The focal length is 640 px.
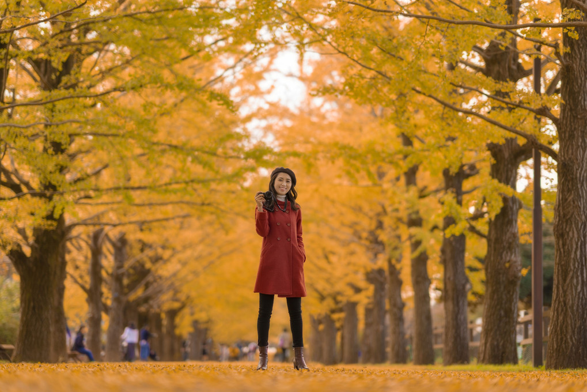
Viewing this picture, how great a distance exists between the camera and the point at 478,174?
15383 mm

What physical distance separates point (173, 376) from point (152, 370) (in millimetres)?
981

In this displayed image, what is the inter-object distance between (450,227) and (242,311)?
35.3m

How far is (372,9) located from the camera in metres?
7.47

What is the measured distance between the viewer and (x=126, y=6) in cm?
1189

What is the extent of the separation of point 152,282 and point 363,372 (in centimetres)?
2148

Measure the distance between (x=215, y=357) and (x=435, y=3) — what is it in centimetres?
5341

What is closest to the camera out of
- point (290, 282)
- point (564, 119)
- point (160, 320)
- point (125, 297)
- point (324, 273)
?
point (290, 282)

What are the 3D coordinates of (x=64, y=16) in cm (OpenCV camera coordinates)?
(-327, -257, 910)

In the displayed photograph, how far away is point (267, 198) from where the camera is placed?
6270mm

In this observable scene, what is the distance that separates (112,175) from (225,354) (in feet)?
156

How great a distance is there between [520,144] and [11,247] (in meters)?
9.05

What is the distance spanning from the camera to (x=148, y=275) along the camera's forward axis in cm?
2439

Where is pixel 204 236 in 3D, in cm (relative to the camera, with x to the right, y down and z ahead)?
(-335, 150, 2388)

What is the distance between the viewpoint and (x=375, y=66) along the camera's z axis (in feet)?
31.1

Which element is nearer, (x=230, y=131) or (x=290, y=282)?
(x=290, y=282)

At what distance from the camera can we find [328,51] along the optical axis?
15.9 m

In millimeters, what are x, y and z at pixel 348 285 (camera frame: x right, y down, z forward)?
(2174, 3558, 25266)

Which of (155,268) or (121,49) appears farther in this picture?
(155,268)

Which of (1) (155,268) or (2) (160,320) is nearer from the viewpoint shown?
(1) (155,268)

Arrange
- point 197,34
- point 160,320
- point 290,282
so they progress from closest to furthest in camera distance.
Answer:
point 290,282
point 197,34
point 160,320

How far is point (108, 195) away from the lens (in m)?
13.6

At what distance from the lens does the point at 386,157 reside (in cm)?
1315
